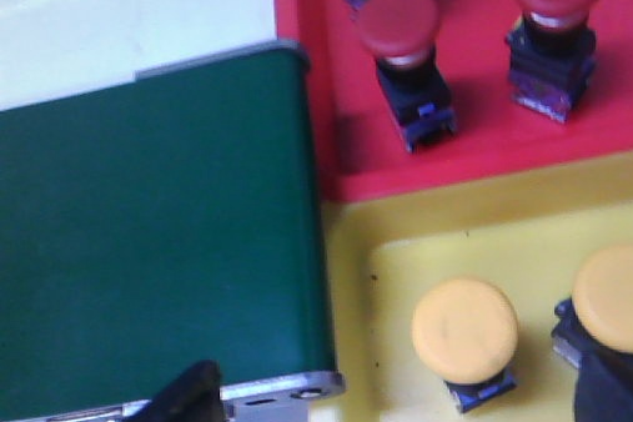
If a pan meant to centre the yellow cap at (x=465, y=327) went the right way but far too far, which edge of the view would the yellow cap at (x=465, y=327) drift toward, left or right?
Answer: left
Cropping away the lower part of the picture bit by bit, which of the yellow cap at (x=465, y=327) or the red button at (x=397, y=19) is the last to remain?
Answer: the red button
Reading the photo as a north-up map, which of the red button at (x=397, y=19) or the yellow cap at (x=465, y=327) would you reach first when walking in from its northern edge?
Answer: the red button
